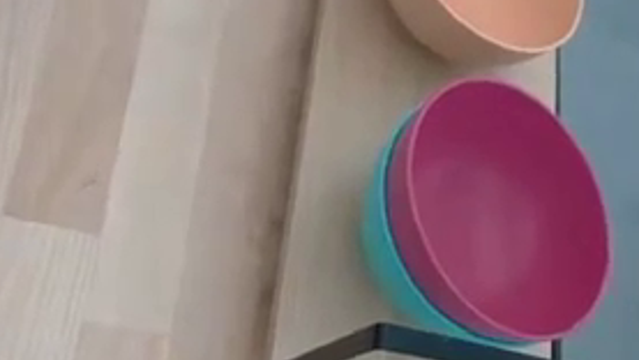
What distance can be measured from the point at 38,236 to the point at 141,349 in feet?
0.26

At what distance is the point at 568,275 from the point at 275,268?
0.598ft

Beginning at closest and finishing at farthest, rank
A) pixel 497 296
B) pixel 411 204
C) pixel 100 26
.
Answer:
pixel 411 204
pixel 497 296
pixel 100 26

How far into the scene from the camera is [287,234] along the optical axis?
44.6 centimetres

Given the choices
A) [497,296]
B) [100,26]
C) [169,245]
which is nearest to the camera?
[497,296]

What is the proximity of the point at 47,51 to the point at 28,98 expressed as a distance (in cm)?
3.1

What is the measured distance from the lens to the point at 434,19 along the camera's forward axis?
1.515 ft

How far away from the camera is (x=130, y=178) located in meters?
0.46

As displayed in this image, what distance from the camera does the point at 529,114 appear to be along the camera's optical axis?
43.5 centimetres

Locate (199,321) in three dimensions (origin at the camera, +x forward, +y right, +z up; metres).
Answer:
(0.449, -0.068, -0.083)

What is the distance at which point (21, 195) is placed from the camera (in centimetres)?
43.8

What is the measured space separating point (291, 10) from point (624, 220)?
154.0 cm

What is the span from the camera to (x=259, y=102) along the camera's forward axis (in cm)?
51.7

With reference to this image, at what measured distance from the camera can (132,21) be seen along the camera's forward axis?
1.645 ft

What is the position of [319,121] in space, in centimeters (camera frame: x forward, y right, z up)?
(47.8, 0.2, 3.5)

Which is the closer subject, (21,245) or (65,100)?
(21,245)

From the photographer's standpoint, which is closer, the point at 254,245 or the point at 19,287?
the point at 19,287

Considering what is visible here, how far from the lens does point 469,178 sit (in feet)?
1.47

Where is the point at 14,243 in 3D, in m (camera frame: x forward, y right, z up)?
(0.427, -0.156, -0.035)

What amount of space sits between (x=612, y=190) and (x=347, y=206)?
62.41 inches

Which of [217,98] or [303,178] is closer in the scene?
[303,178]

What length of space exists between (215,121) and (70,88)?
8.3 centimetres

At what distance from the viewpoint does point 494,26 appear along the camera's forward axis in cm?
53.2
